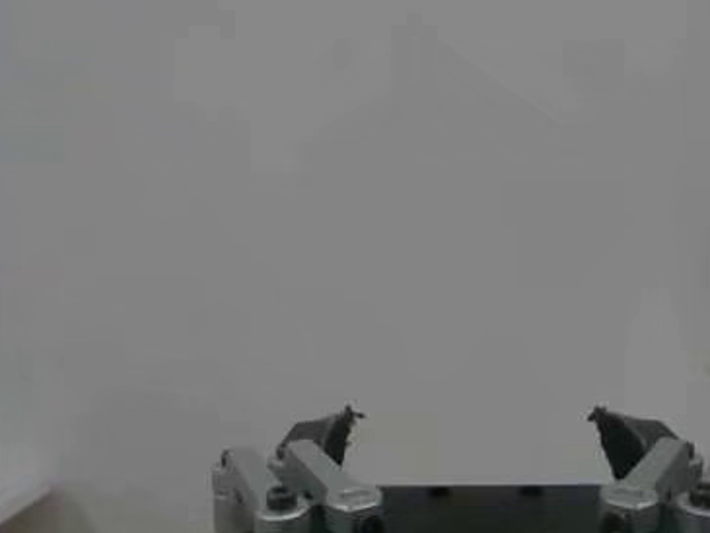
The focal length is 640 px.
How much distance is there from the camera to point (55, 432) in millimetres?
652

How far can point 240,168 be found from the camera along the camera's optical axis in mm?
593

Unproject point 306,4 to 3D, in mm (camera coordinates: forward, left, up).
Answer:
(568, 40, 227)

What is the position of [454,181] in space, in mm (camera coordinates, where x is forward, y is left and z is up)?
(564, -89, 75)

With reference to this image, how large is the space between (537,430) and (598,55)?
0.342 metres

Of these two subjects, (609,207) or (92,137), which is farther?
(92,137)

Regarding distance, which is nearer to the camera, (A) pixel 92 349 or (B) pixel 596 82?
(B) pixel 596 82

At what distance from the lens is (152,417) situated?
0.634m

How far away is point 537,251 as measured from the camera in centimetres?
55.9

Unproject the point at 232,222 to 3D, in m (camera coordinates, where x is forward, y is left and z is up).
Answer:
(0.599, 0.108, 0.039)

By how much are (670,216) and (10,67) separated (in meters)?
0.605

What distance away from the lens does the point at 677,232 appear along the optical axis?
540 millimetres

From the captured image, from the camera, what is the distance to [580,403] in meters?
0.566

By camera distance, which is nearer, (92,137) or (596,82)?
(596,82)

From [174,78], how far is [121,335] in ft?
0.788

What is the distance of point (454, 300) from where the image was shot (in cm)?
57.5

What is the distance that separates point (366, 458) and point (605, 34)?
0.440m

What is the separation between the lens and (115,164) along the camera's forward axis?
611mm

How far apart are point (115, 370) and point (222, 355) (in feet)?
0.344

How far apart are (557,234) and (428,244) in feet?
0.379

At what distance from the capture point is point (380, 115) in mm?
568
